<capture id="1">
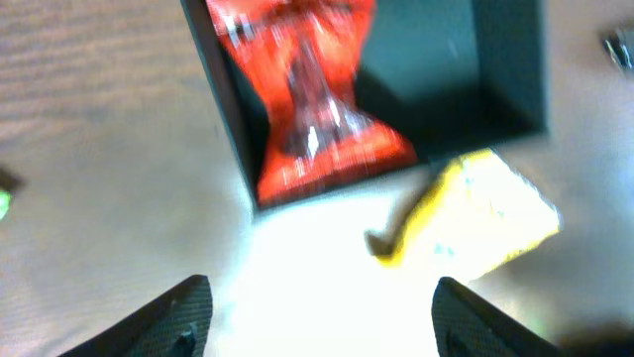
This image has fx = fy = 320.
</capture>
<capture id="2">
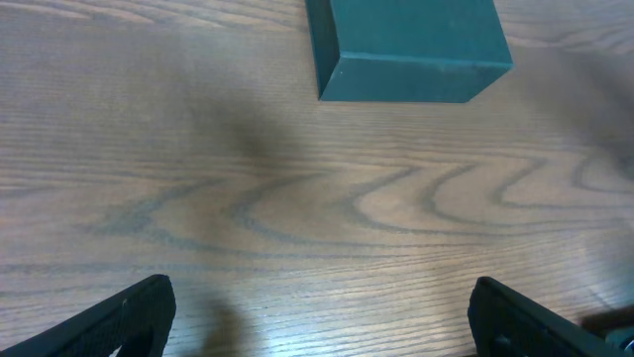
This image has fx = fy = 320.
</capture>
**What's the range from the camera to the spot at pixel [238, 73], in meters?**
Roughly 0.351 m.

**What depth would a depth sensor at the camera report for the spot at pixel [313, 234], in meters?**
Looks like 0.320 m.

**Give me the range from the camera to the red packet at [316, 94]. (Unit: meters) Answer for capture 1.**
It's 0.212 m away.

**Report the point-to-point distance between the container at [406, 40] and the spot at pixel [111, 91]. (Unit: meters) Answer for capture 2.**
About 0.293 m.

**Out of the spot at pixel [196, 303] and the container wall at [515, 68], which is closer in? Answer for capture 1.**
The spot at pixel [196, 303] is closer.

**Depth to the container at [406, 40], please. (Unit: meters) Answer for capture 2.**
I'd say 0.315 m.

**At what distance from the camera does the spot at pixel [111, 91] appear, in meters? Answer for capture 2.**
0.312 m or so.

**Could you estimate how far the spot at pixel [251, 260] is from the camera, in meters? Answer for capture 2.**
Approximately 0.298 m.

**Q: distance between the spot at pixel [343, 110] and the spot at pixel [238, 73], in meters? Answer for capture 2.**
About 0.124 m apart.

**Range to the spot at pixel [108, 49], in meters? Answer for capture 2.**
Estimated at 0.323 m.

